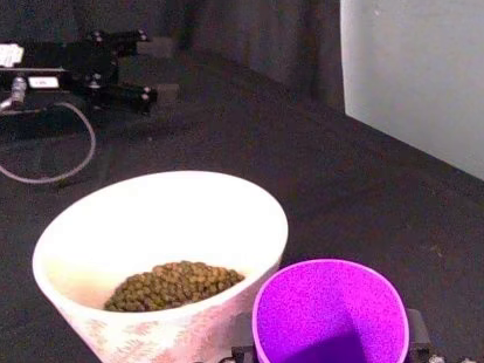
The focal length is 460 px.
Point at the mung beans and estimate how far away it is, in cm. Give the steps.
Position in the image: (171, 286)
Endpoints: (111, 295), (239, 274)
Apparent span = √((239 − 111)² + (295 − 274)²) = 130 px
True span ≈ 8.1 cm
Distance from the camera = focal length × true span / apparent span = 460 × 8.1 / 130 = 28.7 cm
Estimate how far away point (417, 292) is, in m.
0.322
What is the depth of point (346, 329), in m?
0.167
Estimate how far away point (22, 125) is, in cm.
56.2
